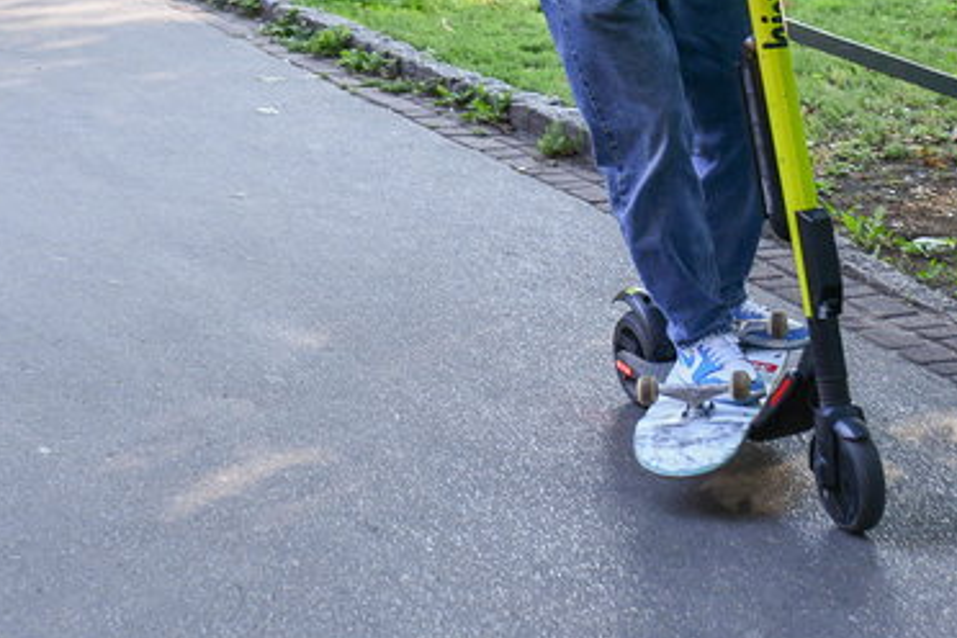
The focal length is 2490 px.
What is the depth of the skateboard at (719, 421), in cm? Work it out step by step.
Edges: (631, 438), (795, 367)
Physical size ~ 36.2 cm
Apparent size = sqrt((795 - 631)**2 + (438 - 367)**2) = 179 px
Depth = focal length * physical size / apparent size = 2490 * 36.2 / 179 = 503.6 cm
